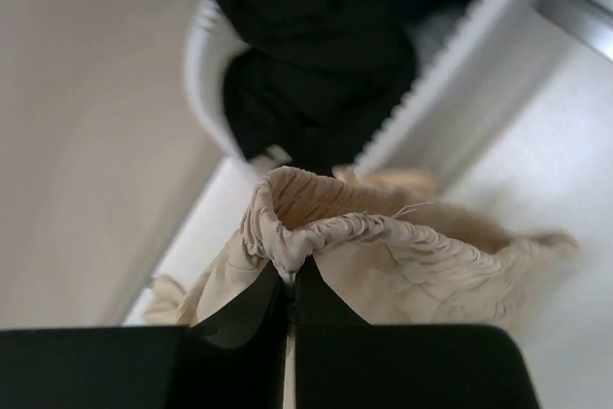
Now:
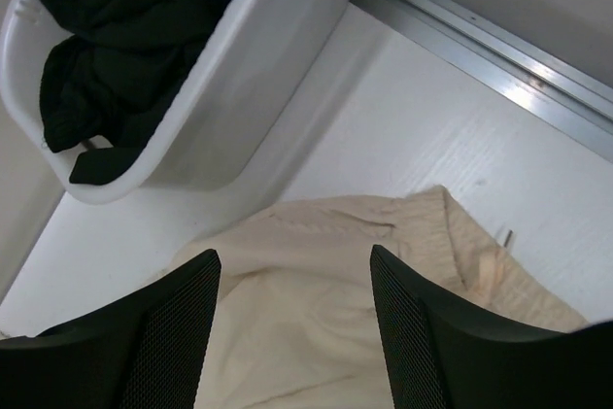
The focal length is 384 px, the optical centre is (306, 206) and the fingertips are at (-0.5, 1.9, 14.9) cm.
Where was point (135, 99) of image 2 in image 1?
[315, 115]
